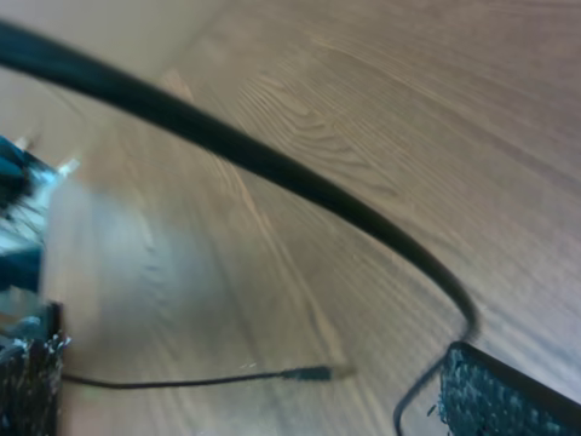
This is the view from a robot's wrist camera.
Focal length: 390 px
Which one is less deep in the scene, pixel [349, 96] or pixel [57, 218]?
pixel [349, 96]

Please compute the straight-line distance between pixel [395, 97] and pixel [65, 229]. (Unit: millimetres) Roughly is fine. Number only.
647

Depth-wise, which is further back, pixel [65, 229] or pixel [132, 394]?
pixel [65, 229]

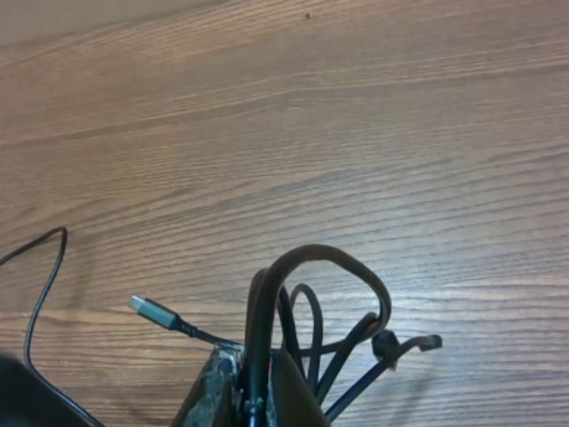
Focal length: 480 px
Which one is less deep in the scene, pixel [88, 123] or pixel [113, 358]?
pixel [113, 358]

Please compute the straight-line distance between pixel [113, 358] and pixel [398, 9]. (Unit: millimetres) Roughly is fine. Number only.
472

Depth-wise, which is further back, pixel [465, 213] or pixel [398, 9]?
pixel [398, 9]

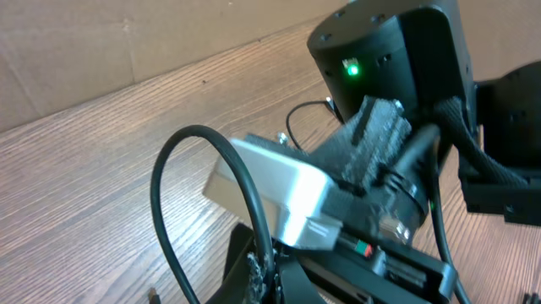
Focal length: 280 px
Which one is less deep in the scene, pixel [38, 118] or pixel [26, 244]?
pixel [26, 244]

Please compute the straight-line distance between pixel [199, 269] and pixel [447, 180]. (Unit: millimetres) Roughly is fine. Number only.
545

Depth-wise, which is further back, pixel [447, 180] or pixel [84, 151]?
pixel [447, 180]

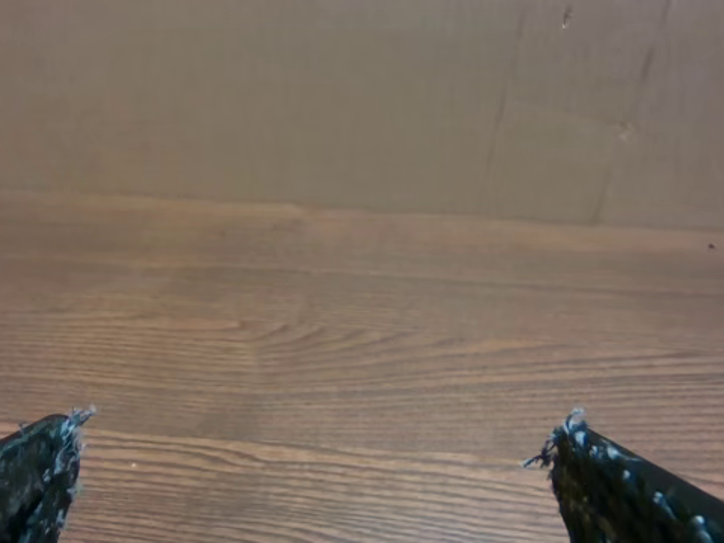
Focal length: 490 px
Which one is less deep in the scene, pixel [165, 408] or pixel [178, 312]?
pixel [165, 408]

Please compute the straight-line distance between pixel [165, 408] and pixel [525, 139]. (Unit: millimetres) Roughly is fine. Number only.
487

Depth-wise, which is further back, pixel [676, 376] or pixel [388, 257]?
pixel [388, 257]

